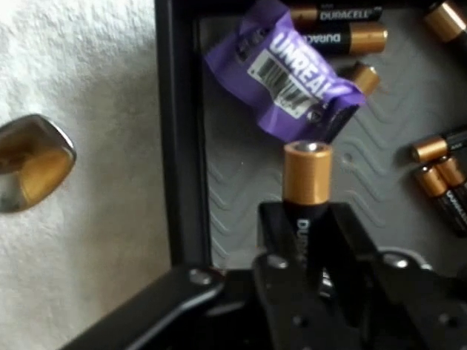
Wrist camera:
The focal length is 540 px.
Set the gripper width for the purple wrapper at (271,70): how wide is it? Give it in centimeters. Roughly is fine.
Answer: 4 cm
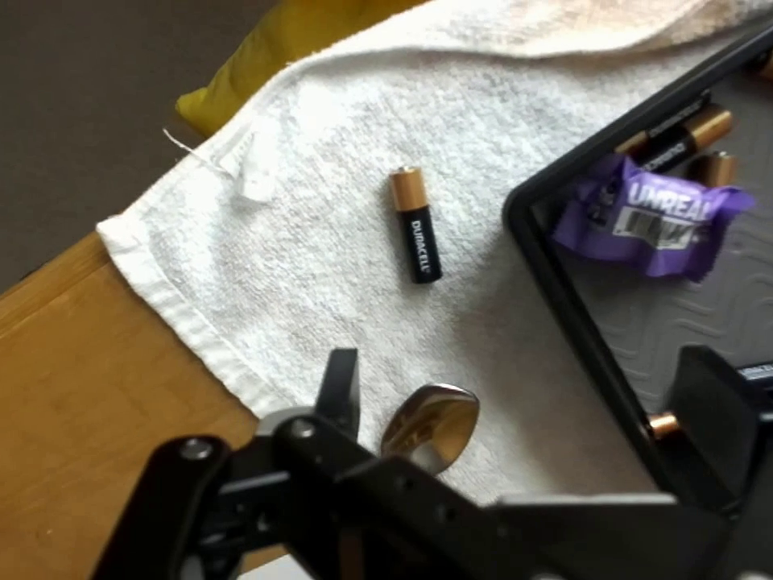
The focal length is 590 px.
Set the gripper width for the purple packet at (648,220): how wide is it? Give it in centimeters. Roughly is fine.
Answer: 4 cm
